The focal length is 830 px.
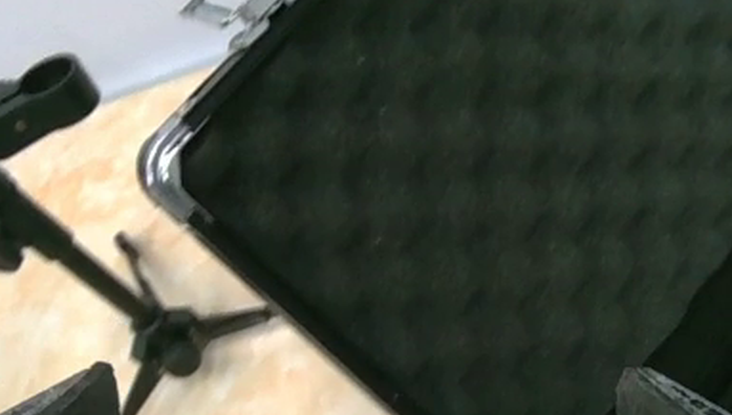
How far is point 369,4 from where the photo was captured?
0.249 m

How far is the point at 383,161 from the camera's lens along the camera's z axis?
0.260 m

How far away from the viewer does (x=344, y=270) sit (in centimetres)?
25.7

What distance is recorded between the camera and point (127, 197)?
61.2 centimetres

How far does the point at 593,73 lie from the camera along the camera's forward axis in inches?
11.59

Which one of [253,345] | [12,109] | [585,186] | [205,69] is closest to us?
[585,186]

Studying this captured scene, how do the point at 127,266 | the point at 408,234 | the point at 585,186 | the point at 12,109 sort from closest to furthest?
the point at 408,234 → the point at 585,186 → the point at 12,109 → the point at 127,266

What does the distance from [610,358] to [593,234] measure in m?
0.051

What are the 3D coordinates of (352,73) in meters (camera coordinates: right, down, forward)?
(-0.004, -0.039, 0.250)

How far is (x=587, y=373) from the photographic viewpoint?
0.310 meters

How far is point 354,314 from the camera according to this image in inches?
10.24

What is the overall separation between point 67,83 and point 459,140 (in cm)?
17.8

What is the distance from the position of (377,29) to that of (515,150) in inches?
2.60

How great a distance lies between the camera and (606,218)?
1.004 feet

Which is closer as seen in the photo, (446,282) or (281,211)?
(281,211)

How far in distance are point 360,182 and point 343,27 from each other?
1.82 inches

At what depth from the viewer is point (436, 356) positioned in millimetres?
278

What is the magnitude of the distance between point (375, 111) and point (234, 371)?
0.844ft

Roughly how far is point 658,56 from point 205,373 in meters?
0.304

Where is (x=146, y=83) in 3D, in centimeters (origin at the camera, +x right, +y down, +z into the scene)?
(-18.4, -10.3, 70.9)

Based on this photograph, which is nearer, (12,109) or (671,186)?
(671,186)

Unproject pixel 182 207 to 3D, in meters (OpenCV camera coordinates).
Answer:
(-0.049, 0.000, 0.223)
